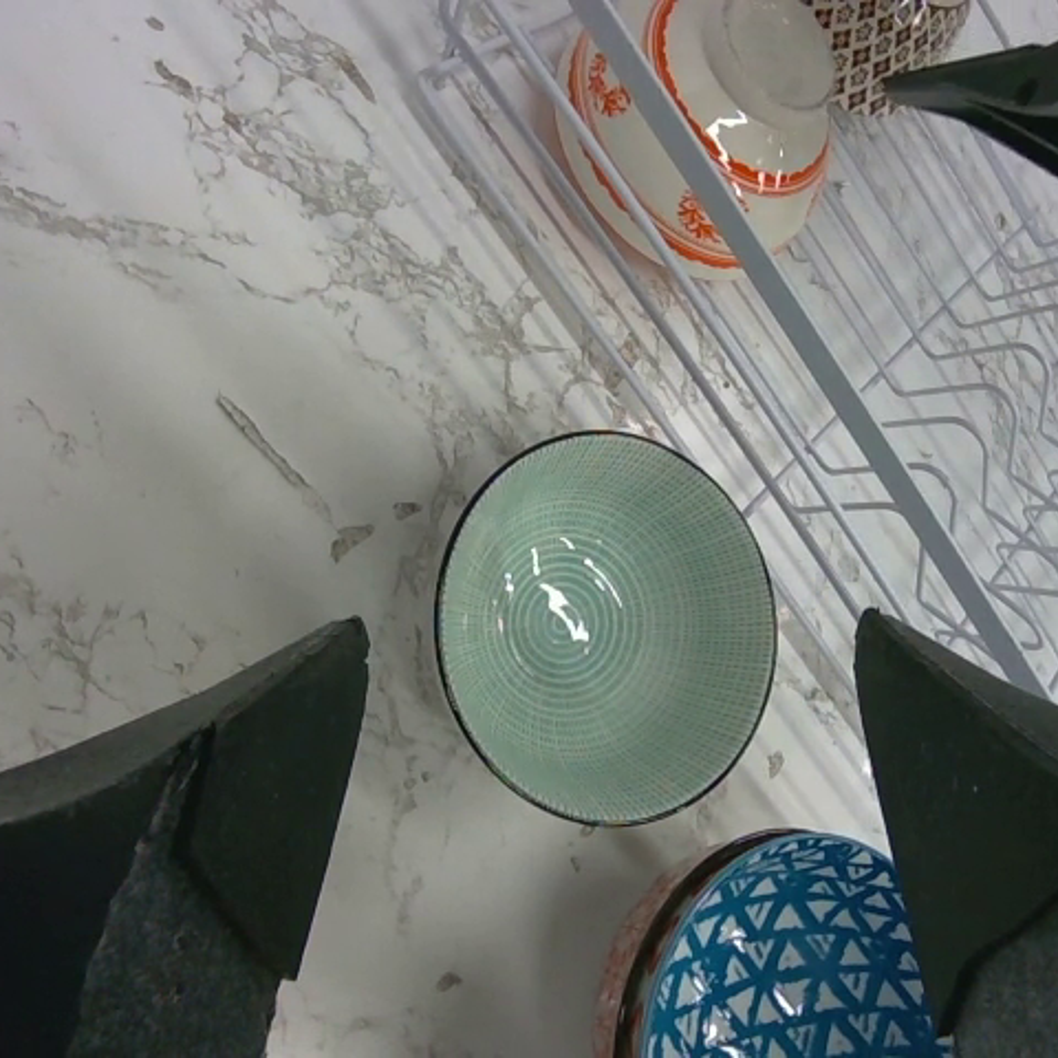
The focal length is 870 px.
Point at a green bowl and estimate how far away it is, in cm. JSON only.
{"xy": [607, 607], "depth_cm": 30.0}
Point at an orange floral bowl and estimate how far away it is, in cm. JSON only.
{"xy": [743, 67], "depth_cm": 28.2}
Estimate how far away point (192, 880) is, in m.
0.089
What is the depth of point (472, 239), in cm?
31.0
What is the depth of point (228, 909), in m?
0.097
